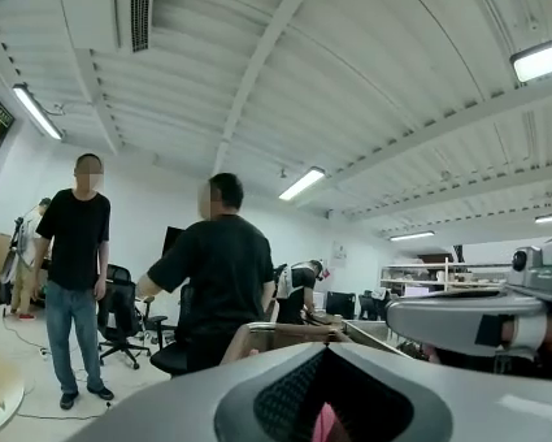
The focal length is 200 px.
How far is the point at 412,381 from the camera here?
0.048 meters

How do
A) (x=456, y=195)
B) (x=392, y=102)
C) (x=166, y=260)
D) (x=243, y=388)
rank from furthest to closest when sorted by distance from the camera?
(x=456, y=195) > (x=392, y=102) > (x=166, y=260) > (x=243, y=388)

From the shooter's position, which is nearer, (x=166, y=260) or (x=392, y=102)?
(x=166, y=260)

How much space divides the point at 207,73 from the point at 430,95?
96.78 inches

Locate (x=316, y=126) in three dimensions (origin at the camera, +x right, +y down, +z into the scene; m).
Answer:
(0.492, -1.260, 2.478)

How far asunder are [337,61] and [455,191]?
113.85 inches

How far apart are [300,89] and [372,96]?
786 millimetres

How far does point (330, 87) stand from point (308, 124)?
628mm

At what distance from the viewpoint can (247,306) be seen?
0.872 m

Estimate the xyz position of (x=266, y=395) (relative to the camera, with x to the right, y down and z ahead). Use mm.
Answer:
(-7, 65, 58)

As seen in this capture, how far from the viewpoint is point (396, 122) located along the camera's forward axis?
78.64 inches

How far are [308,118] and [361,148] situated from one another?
0.882 m

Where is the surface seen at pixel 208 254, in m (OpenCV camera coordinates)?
(-0.294, 0.138, 0.848)

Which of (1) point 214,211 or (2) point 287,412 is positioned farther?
(1) point 214,211

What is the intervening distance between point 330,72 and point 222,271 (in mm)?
2064

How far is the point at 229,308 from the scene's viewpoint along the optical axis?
2.716ft

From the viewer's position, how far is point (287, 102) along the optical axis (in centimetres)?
222.4

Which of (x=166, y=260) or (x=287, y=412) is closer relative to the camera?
(x=287, y=412)

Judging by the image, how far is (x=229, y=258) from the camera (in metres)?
0.858

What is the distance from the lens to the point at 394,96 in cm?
170.4

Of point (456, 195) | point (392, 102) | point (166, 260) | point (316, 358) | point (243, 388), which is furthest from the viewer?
point (456, 195)

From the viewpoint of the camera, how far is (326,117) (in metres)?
2.292

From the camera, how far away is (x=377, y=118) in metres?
2.052
